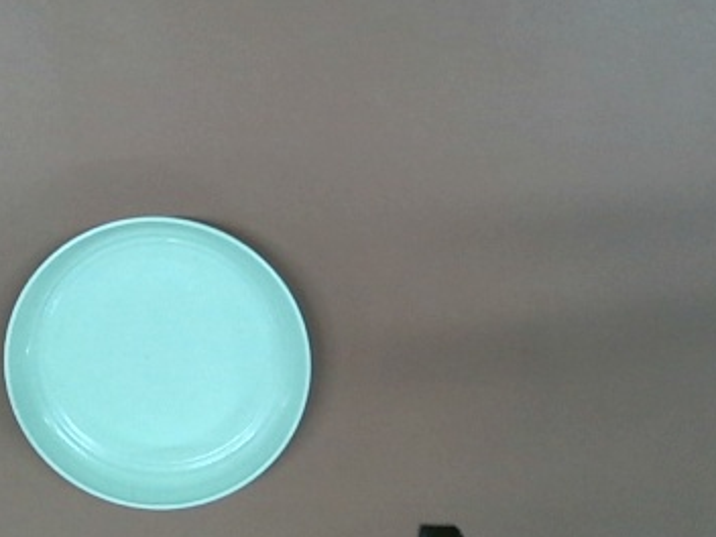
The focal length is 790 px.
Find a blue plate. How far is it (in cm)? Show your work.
Location: (155, 342)
Edges: (5, 363), (310, 363)
Apparent size = 310 − 5 = 305 px
True size ≈ 19.8 cm
Depth = focal length × true size ÷ apparent size = 790 × 19.8 ÷ 305 = 51.3 cm
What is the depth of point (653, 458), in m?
0.543
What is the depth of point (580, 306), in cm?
52.4
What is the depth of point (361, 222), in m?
0.515
